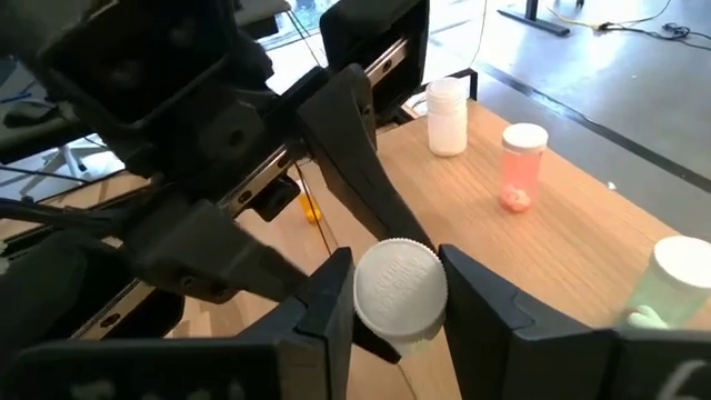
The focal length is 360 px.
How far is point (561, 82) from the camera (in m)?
2.111
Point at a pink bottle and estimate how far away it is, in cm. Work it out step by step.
Location: (524, 140)
Opposite edges: (502, 166), (539, 168)
Size in the image = √((539 − 502)² + (168 − 166)²) = 37 px
True size ≈ 2.4 cm
Depth = focal length × true size / size in the image = 360 × 2.4 / 37 = 23.4 cm
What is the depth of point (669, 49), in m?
2.149
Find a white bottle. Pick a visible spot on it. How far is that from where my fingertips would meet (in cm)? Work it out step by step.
Where the fingertips would meet: pixel (398, 261), depth ≈ 10.9 cm
White bottle: pixel (446, 89), depth ≈ 28.6 cm
Forward = object depth − fingertip depth = 28.6 − 10.9 = 17.7 cm
Right of the fingertips ≈ 5.5 cm
Down from the fingertips ≈ -10.6 cm
Distance = √(forward² + right² + down²) = √(17.7² + 5.5² + (-10.6)²) = 21.4 cm
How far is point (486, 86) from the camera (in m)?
2.230
